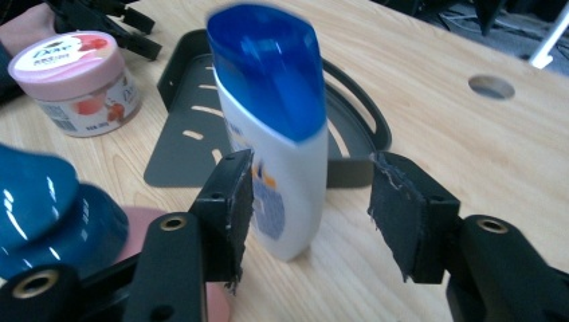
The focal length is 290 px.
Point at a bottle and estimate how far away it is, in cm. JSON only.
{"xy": [281, 117], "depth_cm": 12.5}
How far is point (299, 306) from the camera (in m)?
0.200
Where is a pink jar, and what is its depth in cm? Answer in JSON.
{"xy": [67, 70], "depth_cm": 26.8}
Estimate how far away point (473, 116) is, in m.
0.315
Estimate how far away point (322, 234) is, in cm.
23.3
